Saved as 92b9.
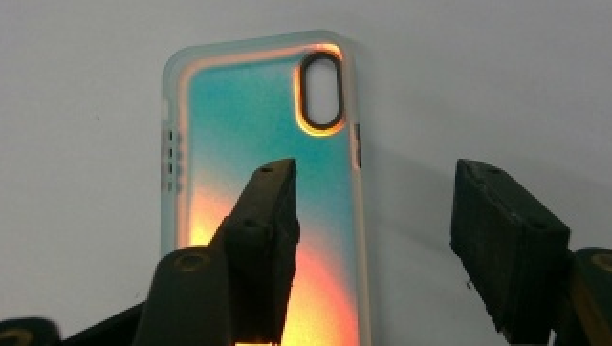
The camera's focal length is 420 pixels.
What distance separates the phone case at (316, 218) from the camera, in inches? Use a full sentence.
From the viewpoint of this photo, the phone case at (316, 218) is 6.0 inches away.
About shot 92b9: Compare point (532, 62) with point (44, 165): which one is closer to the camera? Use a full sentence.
Looking at point (532, 62) and point (44, 165), the camera sits closer to point (532, 62).
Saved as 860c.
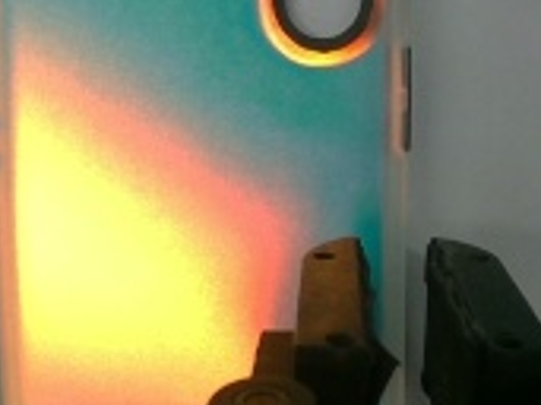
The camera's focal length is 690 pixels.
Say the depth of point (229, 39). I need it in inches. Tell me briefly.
The camera sees point (229, 39) at a depth of 4.5 inches.
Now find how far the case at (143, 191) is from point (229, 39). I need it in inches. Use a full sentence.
The distance separating point (229, 39) and the case at (143, 191) is roughly 1.1 inches.
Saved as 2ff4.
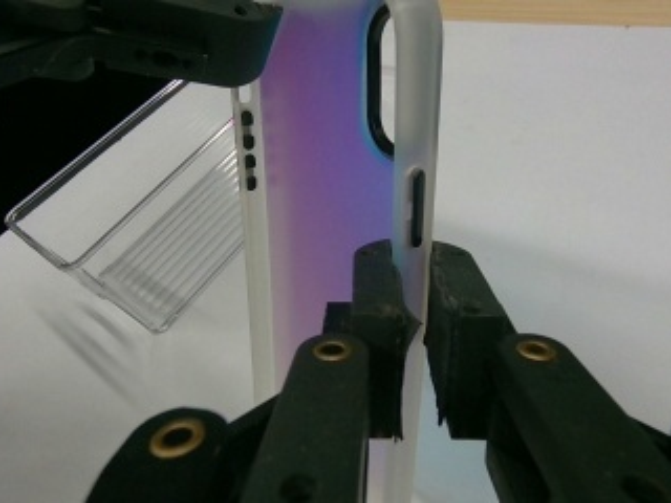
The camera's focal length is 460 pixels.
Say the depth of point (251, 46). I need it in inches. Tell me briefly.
The z-distance from the camera to point (251, 46) is 4.5 inches.
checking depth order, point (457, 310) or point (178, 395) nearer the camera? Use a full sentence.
Comparing point (457, 310) with point (178, 395), the nearer to the camera is point (457, 310).
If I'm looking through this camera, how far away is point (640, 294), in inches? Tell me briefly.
The z-distance from the camera to point (640, 294) is 7.8 inches.
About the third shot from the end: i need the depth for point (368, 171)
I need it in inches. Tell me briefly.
Along the camera's viewing axis, point (368, 171) is 5.9 inches out.
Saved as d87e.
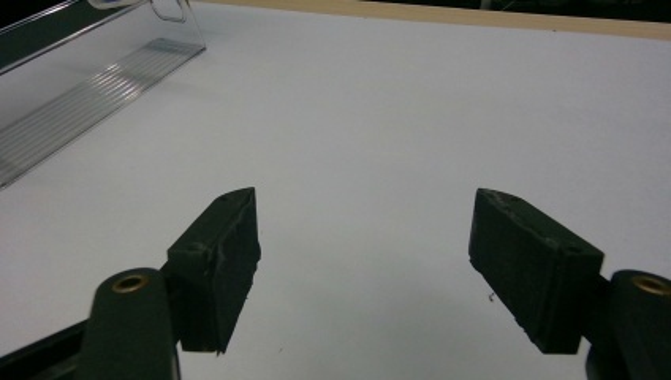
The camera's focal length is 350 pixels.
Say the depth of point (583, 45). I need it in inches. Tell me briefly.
From the lens, point (583, 45) is about 12.3 inches away.
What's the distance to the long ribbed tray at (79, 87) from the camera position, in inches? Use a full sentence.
Seen from the camera, the long ribbed tray at (79, 87) lies at a depth of 14.9 inches.
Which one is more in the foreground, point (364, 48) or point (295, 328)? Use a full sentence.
Looking at point (364, 48) and point (295, 328), what sits nearer the lens is point (295, 328).
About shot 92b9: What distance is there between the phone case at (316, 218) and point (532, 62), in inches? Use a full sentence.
Measured point to point, the phone case at (316, 218) and point (532, 62) are 3.8 inches apart.
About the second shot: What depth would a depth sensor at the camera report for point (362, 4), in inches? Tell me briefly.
The distance from the camera to point (362, 4) is 4.4 inches.
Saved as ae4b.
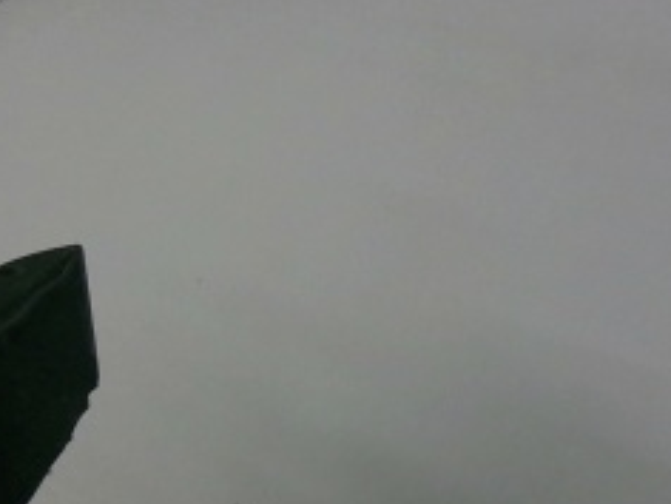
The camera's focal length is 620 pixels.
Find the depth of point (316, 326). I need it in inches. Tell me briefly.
Looking through the camera, point (316, 326) is about 7.4 inches away.
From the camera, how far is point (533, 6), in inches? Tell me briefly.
In camera coordinates, point (533, 6) has a depth of 11.2 inches.
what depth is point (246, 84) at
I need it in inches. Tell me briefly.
Measured from the camera, point (246, 84) is 10.5 inches away.
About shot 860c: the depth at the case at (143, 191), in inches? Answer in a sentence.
The camera's distance to the case at (143, 191) comes out to 4.7 inches.
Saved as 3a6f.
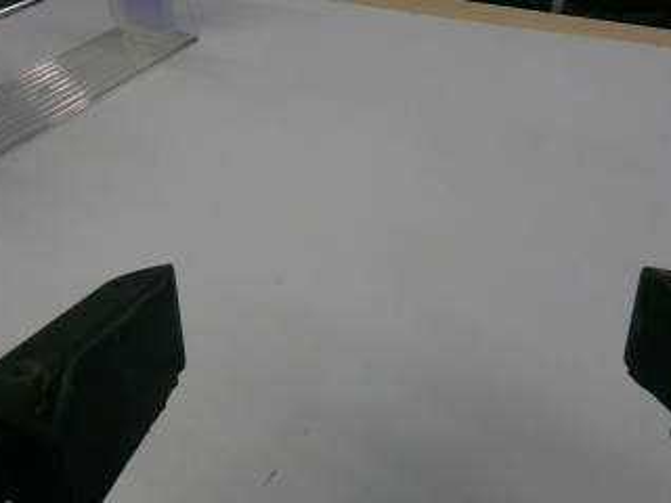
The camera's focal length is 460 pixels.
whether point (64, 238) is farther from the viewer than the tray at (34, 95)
no
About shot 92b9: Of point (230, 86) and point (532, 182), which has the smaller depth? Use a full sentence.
Of the two, point (230, 86) and point (532, 182), the one nearest the camera is point (532, 182).
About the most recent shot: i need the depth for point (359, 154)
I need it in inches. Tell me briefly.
The distance between the lens and point (359, 154) is 10.8 inches.
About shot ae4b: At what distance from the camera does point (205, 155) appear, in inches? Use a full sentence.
The estimated depth of point (205, 155) from the camera is 9.5 inches.
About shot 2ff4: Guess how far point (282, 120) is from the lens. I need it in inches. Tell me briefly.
Point (282, 120) is at a depth of 4.8 inches.
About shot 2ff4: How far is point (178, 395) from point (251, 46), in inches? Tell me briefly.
The distance of point (178, 395) from point (251, 46) is about 7.9 inches.
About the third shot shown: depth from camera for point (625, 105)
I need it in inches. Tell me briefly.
The camera is separated from point (625, 105) by 10.8 inches.
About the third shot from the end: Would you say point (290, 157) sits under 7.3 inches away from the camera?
no
